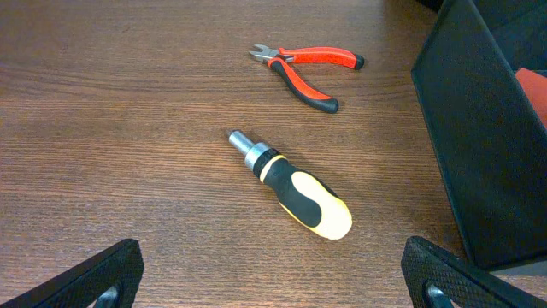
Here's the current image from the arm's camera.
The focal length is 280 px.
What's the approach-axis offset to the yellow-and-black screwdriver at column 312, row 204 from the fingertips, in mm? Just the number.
70
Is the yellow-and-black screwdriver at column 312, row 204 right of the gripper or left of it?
right
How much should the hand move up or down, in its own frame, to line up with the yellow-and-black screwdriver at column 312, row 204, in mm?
31 down
